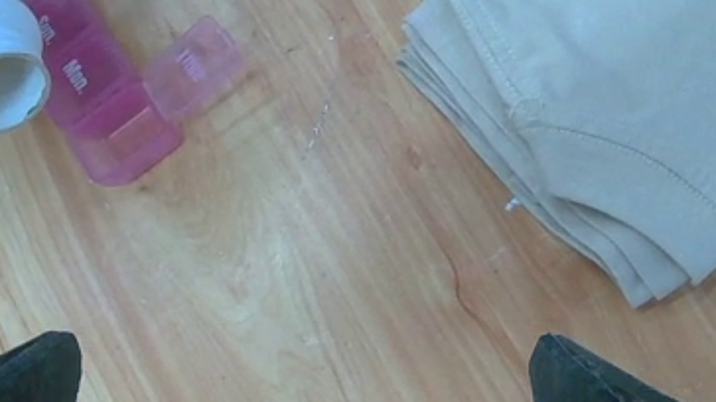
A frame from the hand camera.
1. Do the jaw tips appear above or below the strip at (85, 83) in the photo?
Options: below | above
below
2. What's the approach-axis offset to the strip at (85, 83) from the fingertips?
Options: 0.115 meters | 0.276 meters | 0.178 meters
0.178 meters
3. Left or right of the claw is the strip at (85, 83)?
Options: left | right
left
